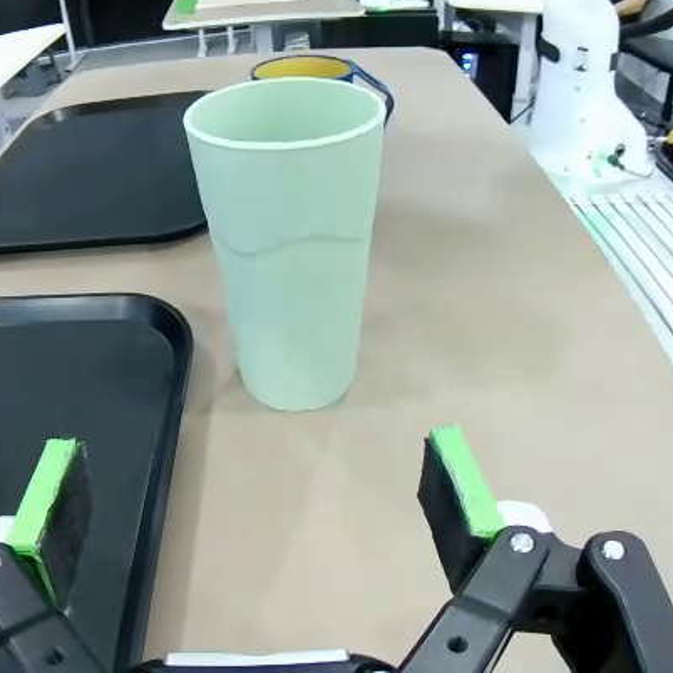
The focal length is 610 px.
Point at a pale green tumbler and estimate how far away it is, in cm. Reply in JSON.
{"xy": [287, 149], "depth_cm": 22.1}
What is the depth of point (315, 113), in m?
0.294
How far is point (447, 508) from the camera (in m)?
0.114
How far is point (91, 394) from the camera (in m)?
0.333
